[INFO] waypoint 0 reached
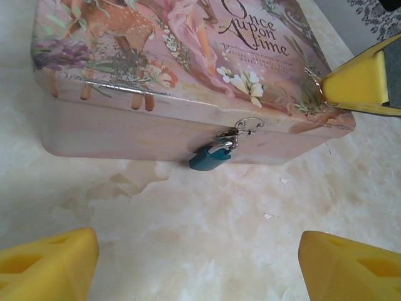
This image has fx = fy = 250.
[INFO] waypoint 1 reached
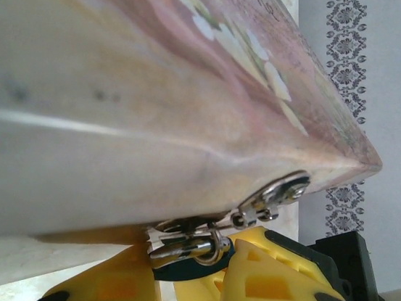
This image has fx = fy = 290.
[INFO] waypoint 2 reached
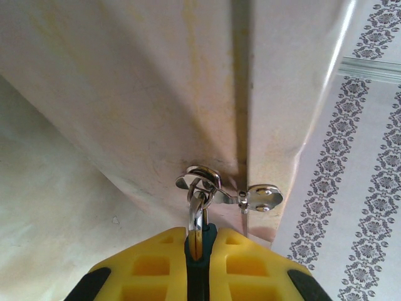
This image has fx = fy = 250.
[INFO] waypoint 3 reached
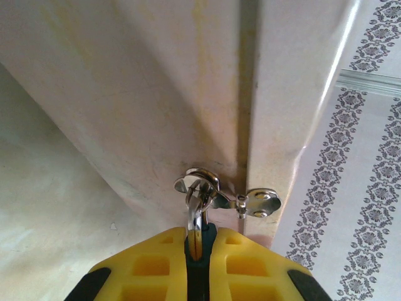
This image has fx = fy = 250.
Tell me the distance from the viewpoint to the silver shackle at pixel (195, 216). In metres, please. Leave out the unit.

0.077

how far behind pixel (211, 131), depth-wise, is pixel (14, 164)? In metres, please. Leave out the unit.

0.049

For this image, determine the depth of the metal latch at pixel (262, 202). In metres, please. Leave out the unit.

0.082

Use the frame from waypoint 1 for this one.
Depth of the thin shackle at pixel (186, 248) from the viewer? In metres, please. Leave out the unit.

0.071

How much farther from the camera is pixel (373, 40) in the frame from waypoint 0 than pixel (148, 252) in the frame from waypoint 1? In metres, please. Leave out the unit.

0.489

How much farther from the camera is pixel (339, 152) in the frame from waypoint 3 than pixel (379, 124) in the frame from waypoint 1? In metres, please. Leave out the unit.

0.134

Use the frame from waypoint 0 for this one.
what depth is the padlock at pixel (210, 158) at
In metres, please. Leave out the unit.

0.187

